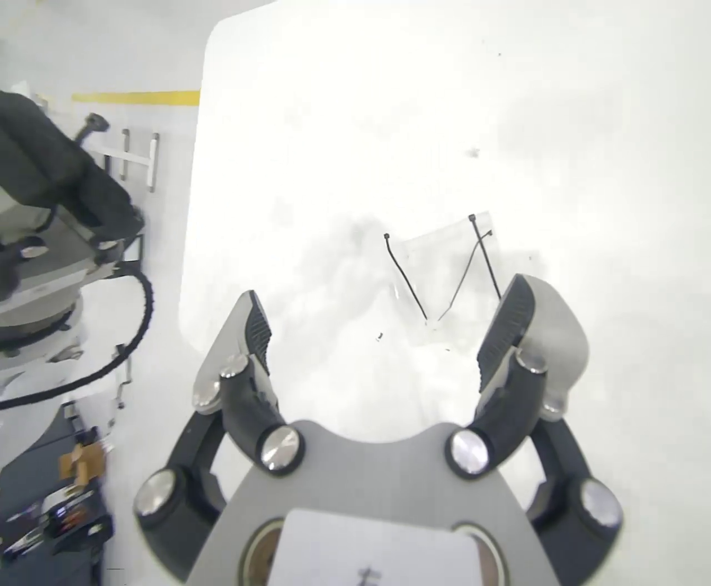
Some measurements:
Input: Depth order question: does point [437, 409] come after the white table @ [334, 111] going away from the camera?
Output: No.
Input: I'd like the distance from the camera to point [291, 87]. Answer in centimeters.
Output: 33.6 centimetres.
